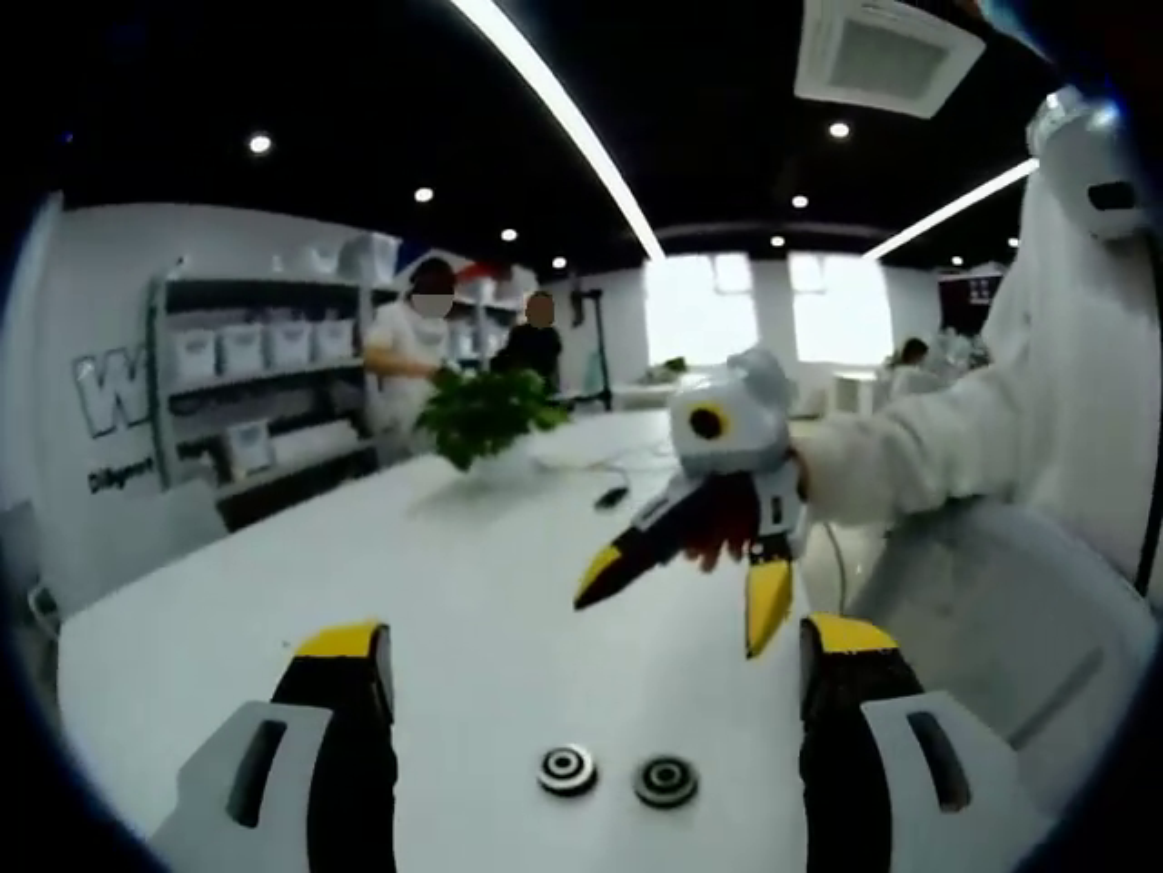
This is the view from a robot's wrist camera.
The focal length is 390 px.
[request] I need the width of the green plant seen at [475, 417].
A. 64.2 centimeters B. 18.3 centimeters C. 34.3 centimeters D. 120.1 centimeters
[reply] B.
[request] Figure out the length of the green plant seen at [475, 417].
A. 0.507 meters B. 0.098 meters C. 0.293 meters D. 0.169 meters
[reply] C.
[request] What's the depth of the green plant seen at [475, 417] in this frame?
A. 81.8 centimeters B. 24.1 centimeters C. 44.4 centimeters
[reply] A.
